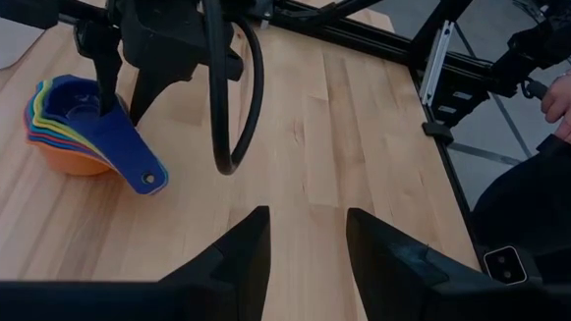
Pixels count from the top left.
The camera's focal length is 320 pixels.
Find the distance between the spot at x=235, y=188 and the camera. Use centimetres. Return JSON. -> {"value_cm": 36.3}
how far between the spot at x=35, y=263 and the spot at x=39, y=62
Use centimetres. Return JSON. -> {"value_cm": 24.5}
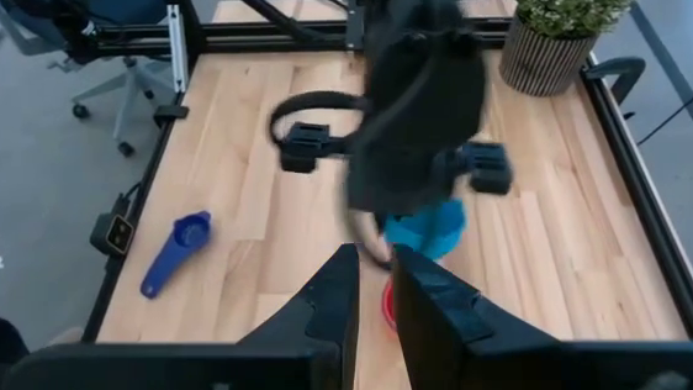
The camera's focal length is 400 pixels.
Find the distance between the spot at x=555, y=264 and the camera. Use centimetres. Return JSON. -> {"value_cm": 53.1}
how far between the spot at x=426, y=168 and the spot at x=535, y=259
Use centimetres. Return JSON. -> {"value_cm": 37.1}
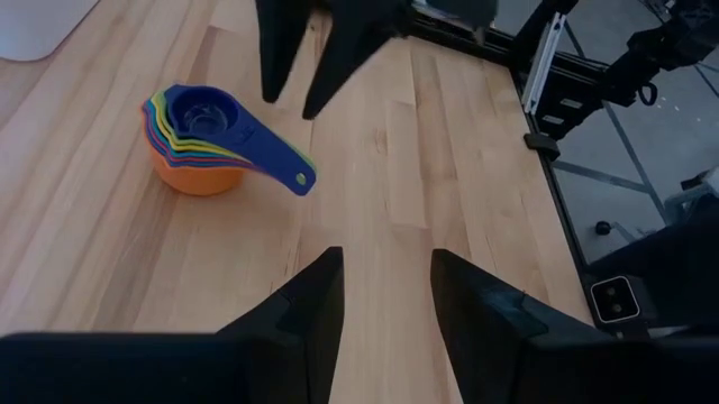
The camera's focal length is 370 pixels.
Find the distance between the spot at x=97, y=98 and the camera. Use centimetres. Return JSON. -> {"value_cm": 34.2}
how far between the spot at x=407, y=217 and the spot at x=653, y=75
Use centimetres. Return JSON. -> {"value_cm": 60.7}
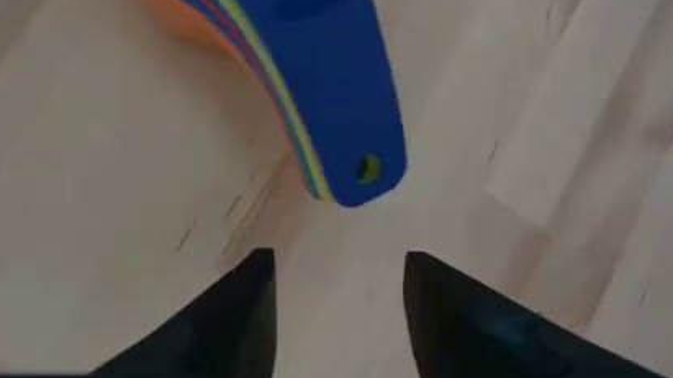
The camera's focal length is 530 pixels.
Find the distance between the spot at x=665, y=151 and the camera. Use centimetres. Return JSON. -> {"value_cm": 30.1}
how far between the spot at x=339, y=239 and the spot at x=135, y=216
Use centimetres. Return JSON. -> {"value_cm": 8.7}
